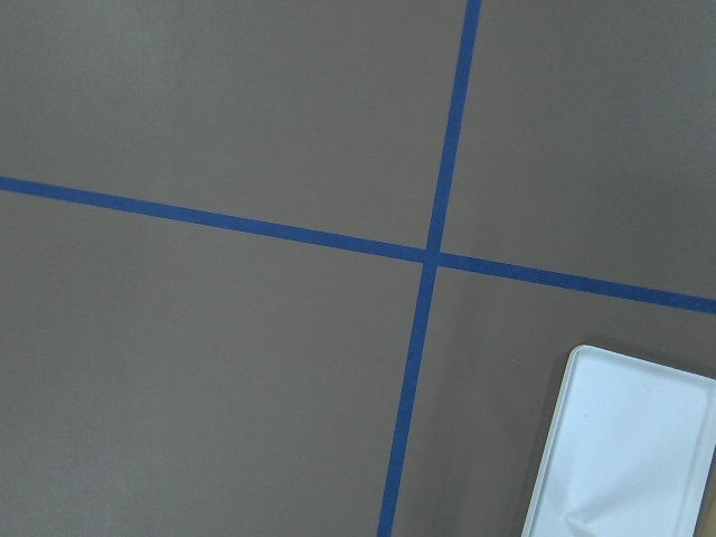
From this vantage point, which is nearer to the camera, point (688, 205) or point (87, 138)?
point (688, 205)

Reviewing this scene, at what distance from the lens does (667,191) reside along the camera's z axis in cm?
35.9

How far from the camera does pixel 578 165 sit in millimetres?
362

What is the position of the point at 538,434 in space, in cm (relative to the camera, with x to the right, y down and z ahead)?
(12.3, 11.2, 35.6)

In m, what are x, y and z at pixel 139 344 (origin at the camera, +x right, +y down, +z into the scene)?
(-0.157, 0.052, 0.373)

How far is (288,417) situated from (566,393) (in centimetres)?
19.3

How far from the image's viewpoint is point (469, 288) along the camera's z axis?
363 mm

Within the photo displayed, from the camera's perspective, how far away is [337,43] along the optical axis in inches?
14.74

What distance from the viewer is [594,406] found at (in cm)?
35.3

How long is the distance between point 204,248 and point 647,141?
0.320 meters

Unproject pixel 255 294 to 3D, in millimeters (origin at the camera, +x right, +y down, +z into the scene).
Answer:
(-73, 17, 370)

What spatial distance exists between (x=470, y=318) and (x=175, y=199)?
0.227m

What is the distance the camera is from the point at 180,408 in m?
0.369

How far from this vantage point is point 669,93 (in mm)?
361

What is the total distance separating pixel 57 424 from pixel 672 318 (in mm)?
439

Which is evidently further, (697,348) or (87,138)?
(87,138)

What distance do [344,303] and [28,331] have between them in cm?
23.1

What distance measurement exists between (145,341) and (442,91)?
10.89 inches

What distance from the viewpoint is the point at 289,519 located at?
0.363 metres

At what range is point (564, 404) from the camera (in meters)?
0.354
